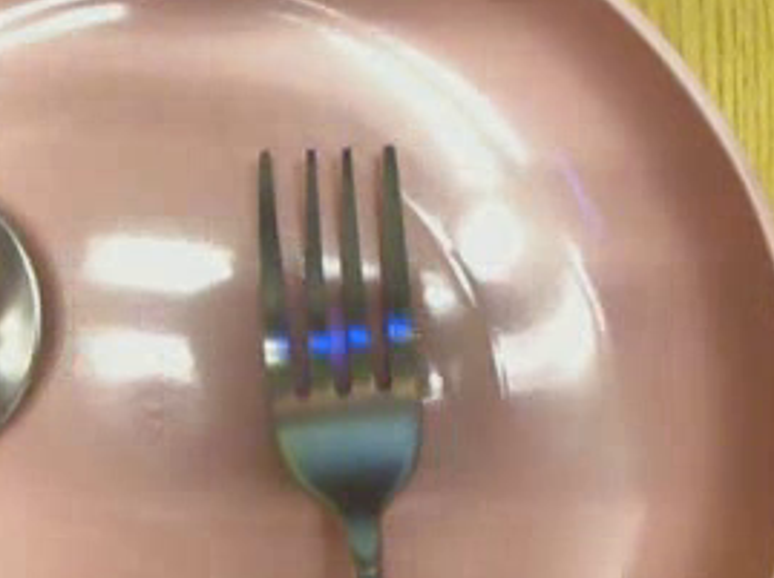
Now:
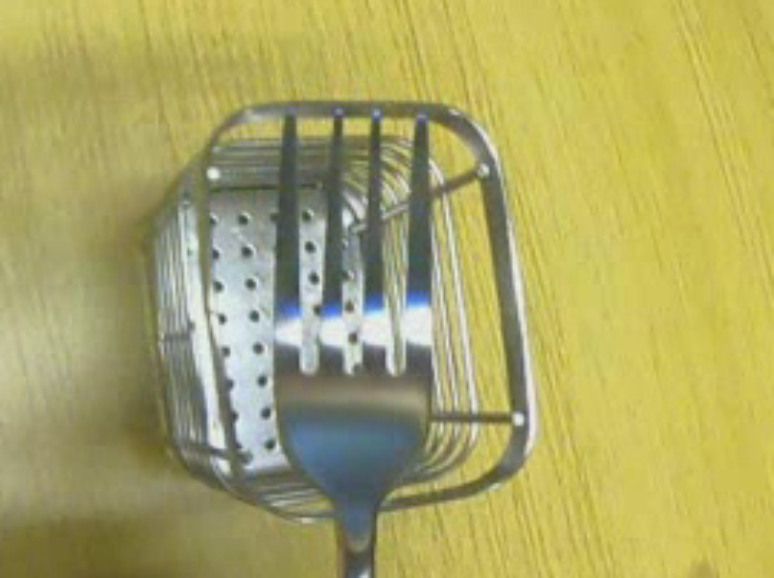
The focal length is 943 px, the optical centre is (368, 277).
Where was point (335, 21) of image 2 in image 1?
out of view
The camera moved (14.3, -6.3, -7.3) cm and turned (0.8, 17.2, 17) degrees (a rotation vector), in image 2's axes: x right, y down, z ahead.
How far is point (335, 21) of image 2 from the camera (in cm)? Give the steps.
Same point in image 1: out of view, so can't triangulate
Estimated depth: about 34.2 cm
